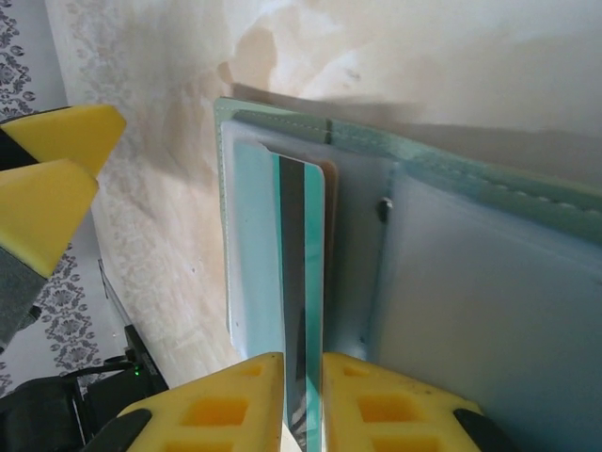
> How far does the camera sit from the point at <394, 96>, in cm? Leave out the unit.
7.8
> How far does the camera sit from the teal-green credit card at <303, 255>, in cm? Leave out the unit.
9.5
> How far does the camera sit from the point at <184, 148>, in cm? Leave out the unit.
18.5
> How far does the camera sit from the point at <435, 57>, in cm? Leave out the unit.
6.9
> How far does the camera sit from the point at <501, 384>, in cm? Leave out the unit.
6.2
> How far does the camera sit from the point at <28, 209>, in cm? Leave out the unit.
12.2
